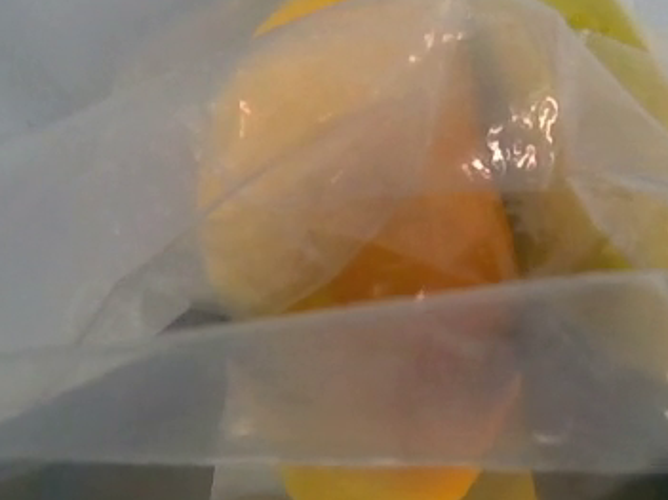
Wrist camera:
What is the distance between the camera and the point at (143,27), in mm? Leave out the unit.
151
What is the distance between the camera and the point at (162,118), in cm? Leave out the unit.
15.4
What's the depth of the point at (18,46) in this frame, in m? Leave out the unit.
0.146
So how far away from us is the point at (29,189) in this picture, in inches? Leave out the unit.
6.0
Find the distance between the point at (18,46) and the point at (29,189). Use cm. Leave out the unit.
2.8
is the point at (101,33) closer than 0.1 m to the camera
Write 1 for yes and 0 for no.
0
